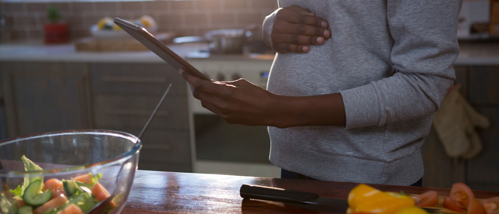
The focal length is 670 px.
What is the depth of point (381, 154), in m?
1.405
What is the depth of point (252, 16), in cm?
300.0
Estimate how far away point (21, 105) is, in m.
2.889
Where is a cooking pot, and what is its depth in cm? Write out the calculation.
Position in the image: (223, 40)
Edges: (173, 42), (252, 34)
Span in the image = √((252 − 173)² + (42 − 34)²) = 79 px
Physical span ≈ 31.0 cm
Distance from the camera = focal length × physical span ÷ span in the image = 670 × 31.0 ÷ 79 = 262.9 cm
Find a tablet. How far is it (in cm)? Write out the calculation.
Position in the image: (158, 47)
Edges: (114, 18), (210, 80)
Span in the image = √((210 − 114)² + (80 − 18)²) = 114 px
Physical span ≈ 21.1 cm
Distance from the camera = focal length × physical span ÷ span in the image = 670 × 21.1 ÷ 114 = 124.0 cm
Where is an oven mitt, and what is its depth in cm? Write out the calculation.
Position in the image: (458, 126)
Edges: (450, 88), (466, 158)
Span in the image = √((466 − 450)² + (158 − 88)²) = 72 px
Physical span ≈ 25.3 cm
Distance from the camera = focal length × physical span ÷ span in the image = 670 × 25.3 ÷ 72 = 235.4 cm
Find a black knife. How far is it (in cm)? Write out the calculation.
Position in the image: (286, 195)
Edges: (240, 190), (346, 204)
Span in the image = √((346 − 240)² + (204 − 190)²) = 107 px
Physical span ≈ 20.3 cm
Distance from the camera = focal length × physical span ÷ span in the image = 670 × 20.3 ÷ 107 = 127.1 cm
